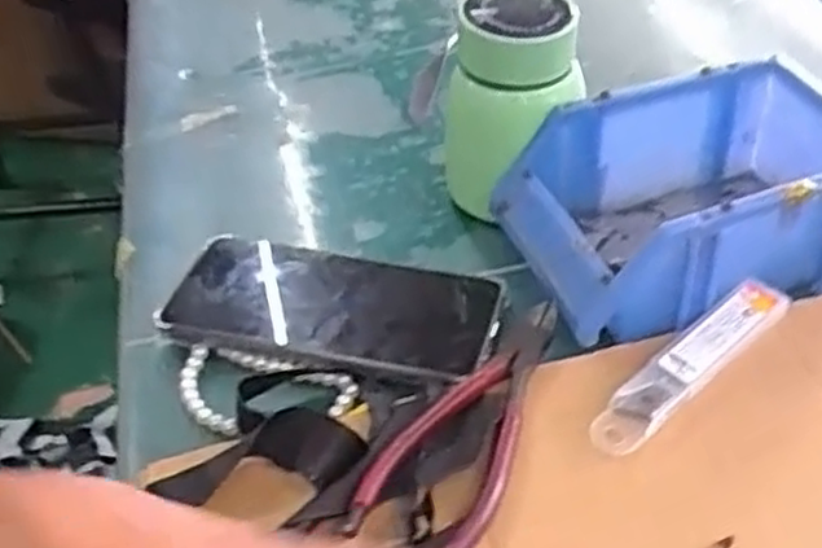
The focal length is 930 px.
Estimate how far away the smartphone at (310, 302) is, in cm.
46.4
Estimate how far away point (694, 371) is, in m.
0.42
